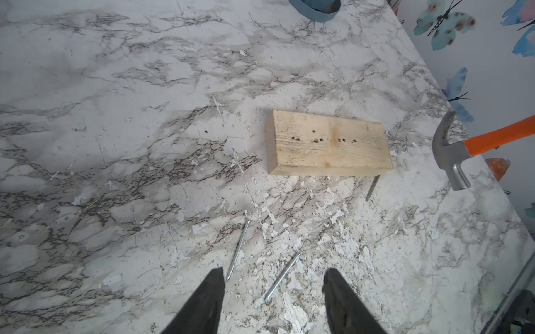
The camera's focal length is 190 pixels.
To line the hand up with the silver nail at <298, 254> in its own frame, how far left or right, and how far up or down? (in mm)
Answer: right by 37 and down by 118
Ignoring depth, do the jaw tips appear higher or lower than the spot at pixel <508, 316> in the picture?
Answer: higher
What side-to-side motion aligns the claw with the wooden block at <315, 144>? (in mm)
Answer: right by 63
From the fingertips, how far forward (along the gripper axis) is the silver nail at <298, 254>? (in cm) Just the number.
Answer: 11.3
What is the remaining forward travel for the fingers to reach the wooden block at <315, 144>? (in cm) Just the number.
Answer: 18.9
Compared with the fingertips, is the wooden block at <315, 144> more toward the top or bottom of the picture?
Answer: top
